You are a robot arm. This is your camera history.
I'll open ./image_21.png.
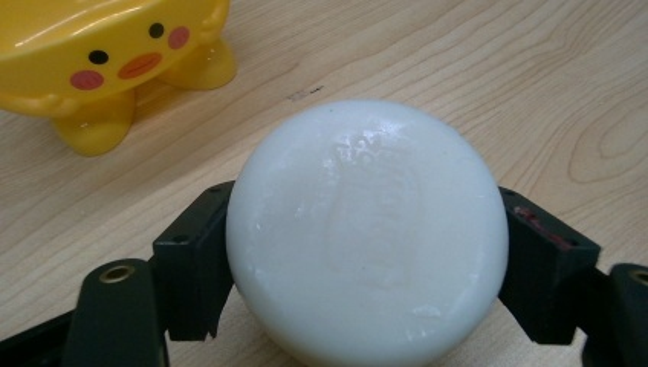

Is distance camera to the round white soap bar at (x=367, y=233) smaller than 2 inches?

no

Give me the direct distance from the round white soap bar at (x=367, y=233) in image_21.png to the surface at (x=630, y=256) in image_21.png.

roughly 5.0 inches

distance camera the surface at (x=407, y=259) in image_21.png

About 2.7 inches.

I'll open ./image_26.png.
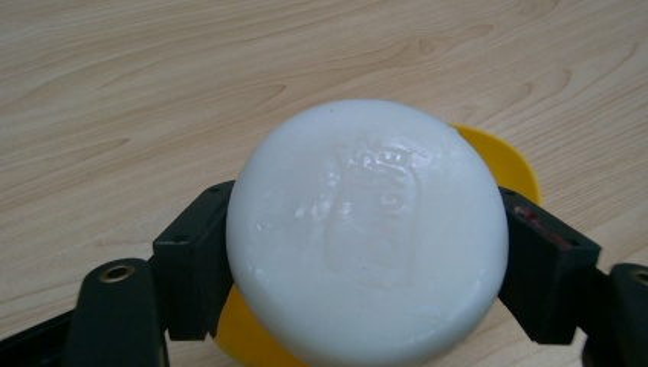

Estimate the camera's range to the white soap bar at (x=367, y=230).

Estimated at 2.8 inches.

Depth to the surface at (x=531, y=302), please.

I'd say 2.9 inches.

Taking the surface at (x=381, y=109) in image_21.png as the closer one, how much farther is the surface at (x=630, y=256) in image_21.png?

Roughly 1.9 inches farther from the camera.

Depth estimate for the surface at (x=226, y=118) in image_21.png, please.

I'd estimate 6.3 inches.

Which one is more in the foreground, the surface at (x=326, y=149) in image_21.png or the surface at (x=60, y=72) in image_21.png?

It looks like the surface at (x=326, y=149) in image_21.png is nearer.

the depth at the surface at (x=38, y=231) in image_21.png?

Estimated at 5.3 inches.

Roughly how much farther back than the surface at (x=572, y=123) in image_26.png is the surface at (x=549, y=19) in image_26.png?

I'd say 1.7 inches.

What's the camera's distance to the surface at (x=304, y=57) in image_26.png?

That's 8.9 inches.

